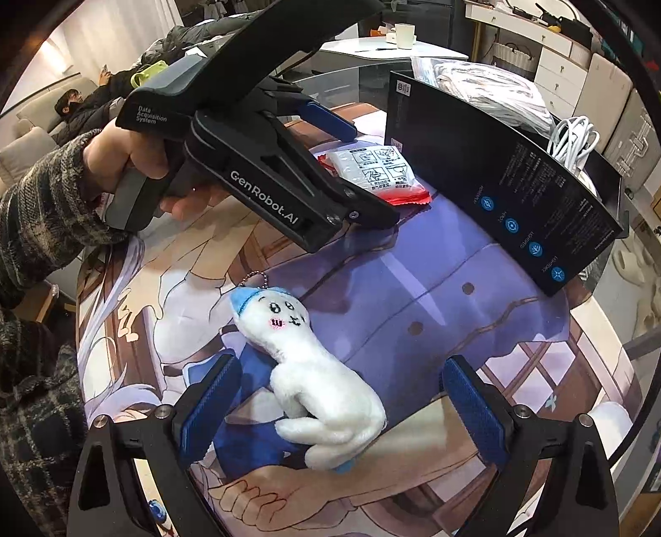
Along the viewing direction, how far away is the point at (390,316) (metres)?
Roughly 0.136 metres from the viewpoint.

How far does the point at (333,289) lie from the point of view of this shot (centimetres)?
About 15.1 centimetres from the camera.

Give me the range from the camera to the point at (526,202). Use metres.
About 0.125 metres from the camera.

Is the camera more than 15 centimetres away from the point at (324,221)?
No

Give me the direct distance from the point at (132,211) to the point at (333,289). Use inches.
Around 6.0 inches.

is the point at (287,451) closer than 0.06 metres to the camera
No

